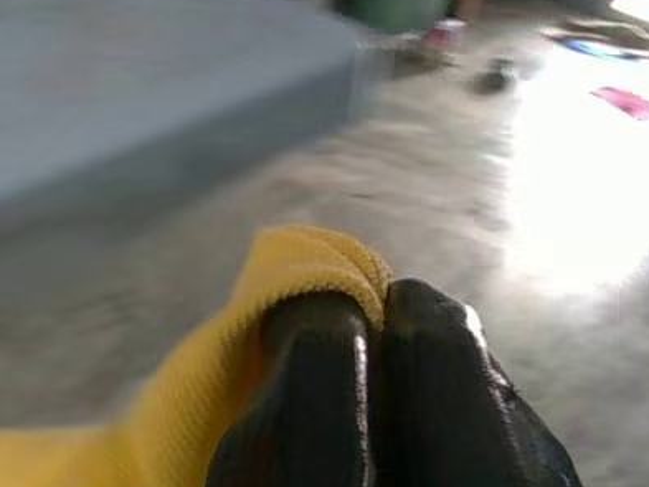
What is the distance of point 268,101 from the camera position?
0.957 ft

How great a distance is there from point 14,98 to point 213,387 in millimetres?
189

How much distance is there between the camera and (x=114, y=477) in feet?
0.309

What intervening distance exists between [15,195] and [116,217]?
43mm

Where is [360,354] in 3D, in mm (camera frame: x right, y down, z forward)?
(4, 12, 75)

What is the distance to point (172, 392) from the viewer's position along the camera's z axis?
0.090 meters

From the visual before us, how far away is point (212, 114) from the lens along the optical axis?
0.869 ft

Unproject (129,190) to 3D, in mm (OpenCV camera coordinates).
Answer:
(-70, -19, 241)

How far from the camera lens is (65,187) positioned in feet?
0.710

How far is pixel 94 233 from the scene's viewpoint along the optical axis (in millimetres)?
234

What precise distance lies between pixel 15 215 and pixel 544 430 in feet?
0.595

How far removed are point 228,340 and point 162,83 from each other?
19.7cm

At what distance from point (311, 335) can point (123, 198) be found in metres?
0.182

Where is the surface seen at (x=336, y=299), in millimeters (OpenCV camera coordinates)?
(1, 7, 87)

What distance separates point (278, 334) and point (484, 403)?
2.7cm

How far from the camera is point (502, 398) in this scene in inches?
2.69

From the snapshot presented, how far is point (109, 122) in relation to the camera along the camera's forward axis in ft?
0.766

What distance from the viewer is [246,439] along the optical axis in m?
0.065

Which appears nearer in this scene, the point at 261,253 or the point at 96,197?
the point at 261,253
